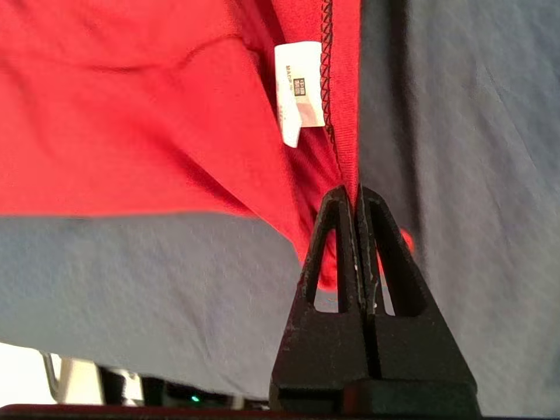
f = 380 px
distance from camera to the red hem at (x=345, y=117)?
Options: 11.9 centimetres | 7.4 centimetres
Answer:
11.9 centimetres
which one is more distant the white care label at (x=298, y=90) or pixel (x=179, y=77)
Options: pixel (x=179, y=77) | the white care label at (x=298, y=90)
Answer:
pixel (x=179, y=77)
Estimate, in the real 3D scene, the distance from the red hem at (x=345, y=117) to the white care label at (x=298, y=90).
Answer:
1.8 centimetres.
What depth would a depth sensor at the camera report for pixel (x=68, y=253)?
Options: 20.6 centimetres | 13.8 centimetres | 9.2 centimetres | 6.2 centimetres
Answer:
20.6 centimetres
camera to pixel (x=507, y=273) distance pls
Options: 14.7 centimetres | 8.6 centimetres
Answer:
14.7 centimetres
